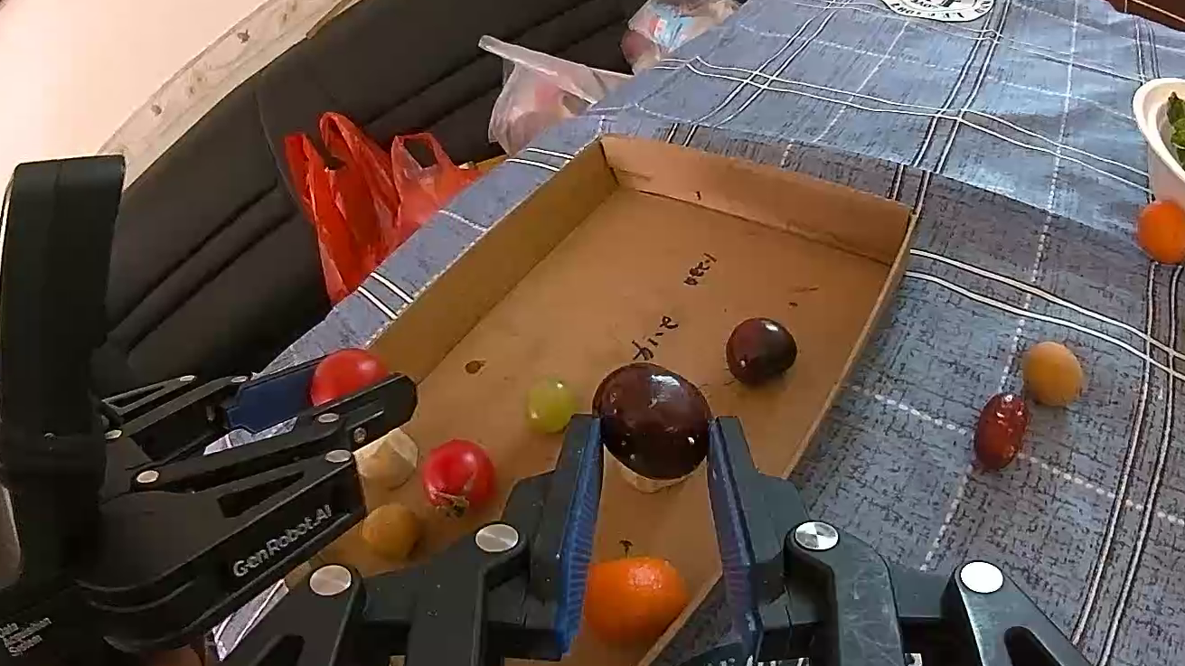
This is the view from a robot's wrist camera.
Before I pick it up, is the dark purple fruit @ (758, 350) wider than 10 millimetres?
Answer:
Yep.
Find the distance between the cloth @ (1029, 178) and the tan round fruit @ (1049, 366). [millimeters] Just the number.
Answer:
149
